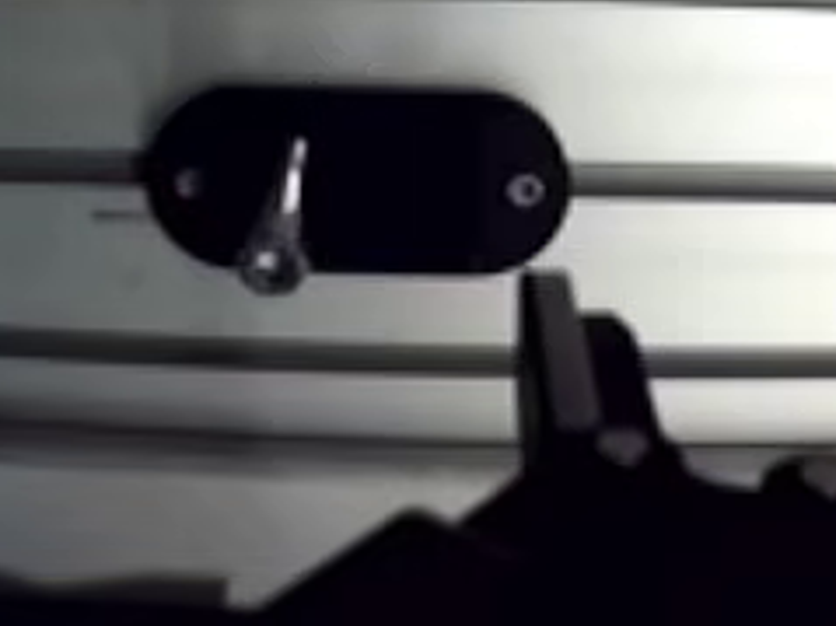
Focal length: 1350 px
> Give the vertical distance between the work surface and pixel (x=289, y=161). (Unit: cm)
2.0 cm
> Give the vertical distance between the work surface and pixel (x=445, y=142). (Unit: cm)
1.5 cm
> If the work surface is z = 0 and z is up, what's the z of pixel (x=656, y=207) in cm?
0.0 cm
